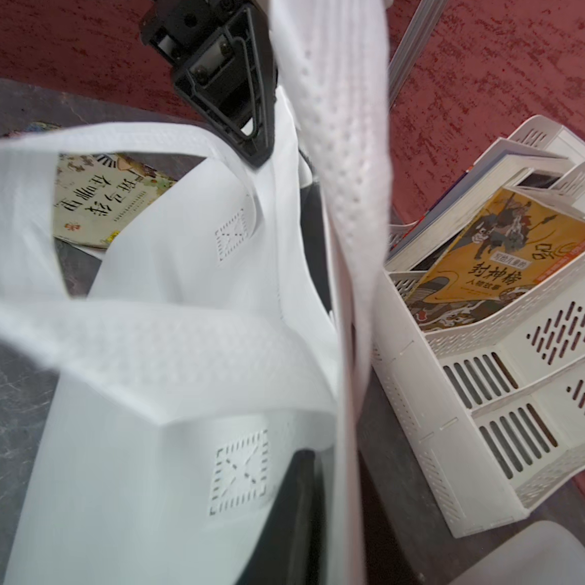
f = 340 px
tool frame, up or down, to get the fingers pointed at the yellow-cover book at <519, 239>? Down.
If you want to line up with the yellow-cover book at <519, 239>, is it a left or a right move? Right.
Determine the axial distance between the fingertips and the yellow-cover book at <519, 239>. 27.1 cm.
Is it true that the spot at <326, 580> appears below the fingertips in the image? Yes.
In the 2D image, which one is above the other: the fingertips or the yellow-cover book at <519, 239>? The yellow-cover book at <519, 239>.
